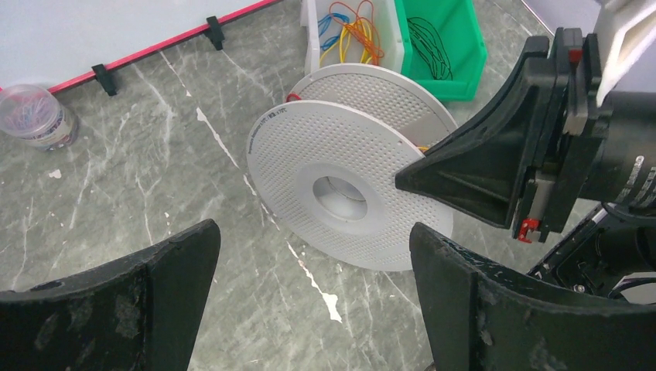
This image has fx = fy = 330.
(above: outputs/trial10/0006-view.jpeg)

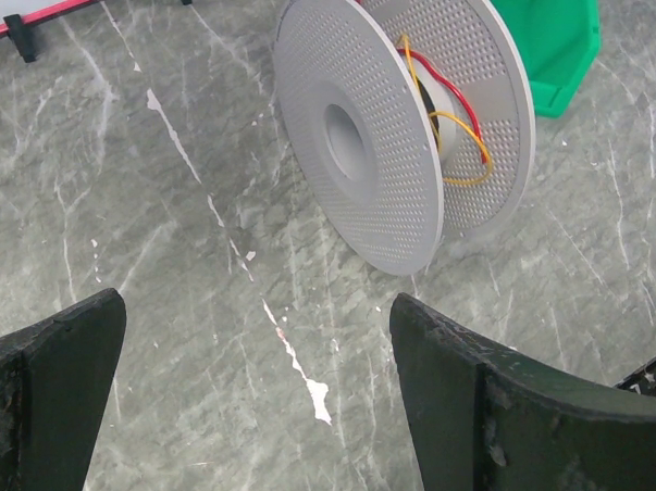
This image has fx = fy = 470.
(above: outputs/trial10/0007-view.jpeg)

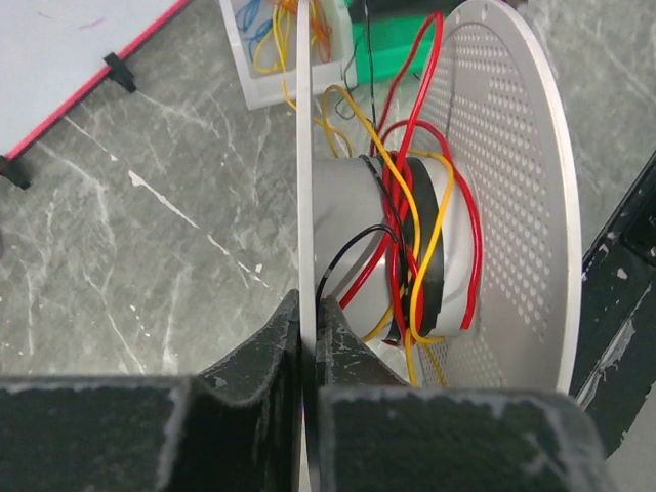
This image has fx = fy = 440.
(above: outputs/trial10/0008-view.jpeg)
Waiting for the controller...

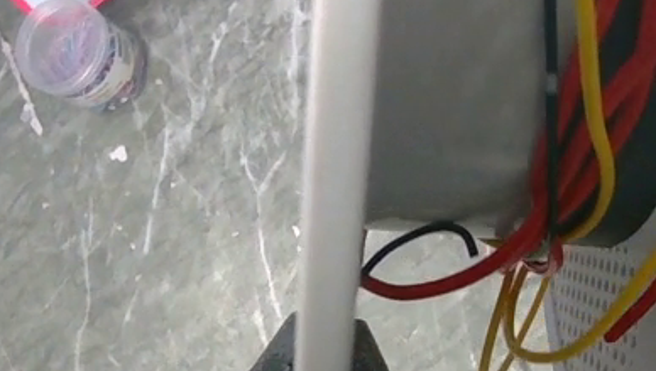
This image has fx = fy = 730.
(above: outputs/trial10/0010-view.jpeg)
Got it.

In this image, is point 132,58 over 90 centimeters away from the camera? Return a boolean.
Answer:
False
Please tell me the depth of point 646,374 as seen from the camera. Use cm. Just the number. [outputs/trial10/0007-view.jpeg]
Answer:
45.8
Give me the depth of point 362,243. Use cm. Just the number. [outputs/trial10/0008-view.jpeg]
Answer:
15.7
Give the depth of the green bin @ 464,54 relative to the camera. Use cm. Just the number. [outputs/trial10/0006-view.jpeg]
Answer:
48.5
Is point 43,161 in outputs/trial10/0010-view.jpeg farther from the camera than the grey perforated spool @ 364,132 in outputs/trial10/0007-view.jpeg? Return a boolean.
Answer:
True
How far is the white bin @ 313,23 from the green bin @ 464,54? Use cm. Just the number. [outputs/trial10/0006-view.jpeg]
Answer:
22.8
